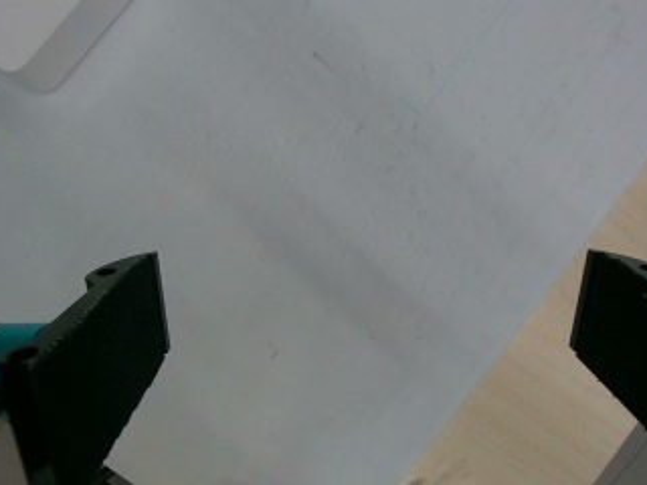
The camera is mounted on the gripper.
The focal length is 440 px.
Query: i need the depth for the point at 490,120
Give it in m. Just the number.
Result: 0.24
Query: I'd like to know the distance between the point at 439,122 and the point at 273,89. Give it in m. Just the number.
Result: 0.09
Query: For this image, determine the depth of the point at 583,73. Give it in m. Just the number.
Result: 0.25
